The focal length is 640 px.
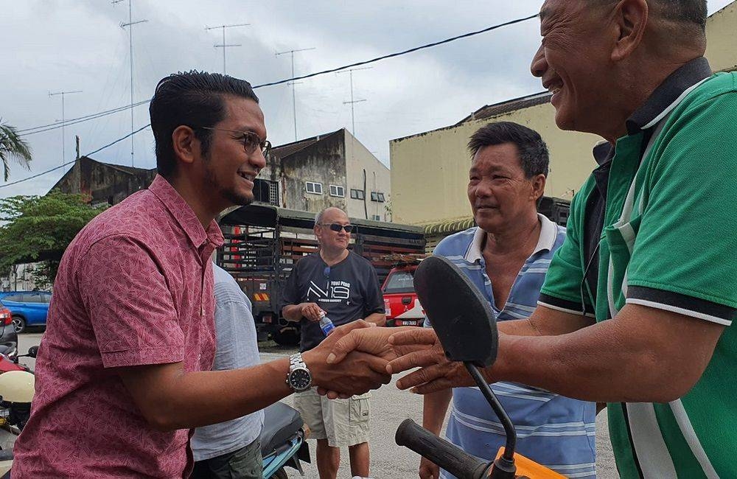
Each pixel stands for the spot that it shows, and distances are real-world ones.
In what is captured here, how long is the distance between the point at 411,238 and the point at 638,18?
54.1 ft

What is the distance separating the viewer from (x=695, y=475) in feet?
4.17

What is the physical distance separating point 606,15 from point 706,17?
235mm

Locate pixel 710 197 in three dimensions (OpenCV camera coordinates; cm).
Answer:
(60, -7, 114)

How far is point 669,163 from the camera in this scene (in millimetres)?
1230

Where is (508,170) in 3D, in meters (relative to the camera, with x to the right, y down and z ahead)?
(0.66, -0.33, 3.06)

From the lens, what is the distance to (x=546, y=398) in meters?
2.55

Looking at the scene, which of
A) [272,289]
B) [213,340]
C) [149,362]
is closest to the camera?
[149,362]

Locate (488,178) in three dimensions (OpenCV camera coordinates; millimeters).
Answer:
(574, -292, 3090)

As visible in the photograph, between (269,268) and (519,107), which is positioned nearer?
(269,268)

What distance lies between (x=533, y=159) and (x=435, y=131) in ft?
71.5

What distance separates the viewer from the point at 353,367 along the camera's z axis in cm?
206

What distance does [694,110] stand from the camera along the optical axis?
1.23 m

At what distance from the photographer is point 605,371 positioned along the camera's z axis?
1.20 m

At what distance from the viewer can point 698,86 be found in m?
1.31

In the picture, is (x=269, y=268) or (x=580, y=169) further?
(x=580, y=169)

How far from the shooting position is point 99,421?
1.70 meters

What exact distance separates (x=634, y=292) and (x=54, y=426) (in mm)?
1477

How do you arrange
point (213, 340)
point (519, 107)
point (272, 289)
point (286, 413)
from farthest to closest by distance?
point (519, 107), point (272, 289), point (286, 413), point (213, 340)

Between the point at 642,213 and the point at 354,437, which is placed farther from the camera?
the point at 354,437

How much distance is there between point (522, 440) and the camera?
255cm

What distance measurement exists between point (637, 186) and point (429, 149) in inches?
928

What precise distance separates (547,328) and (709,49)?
19483mm
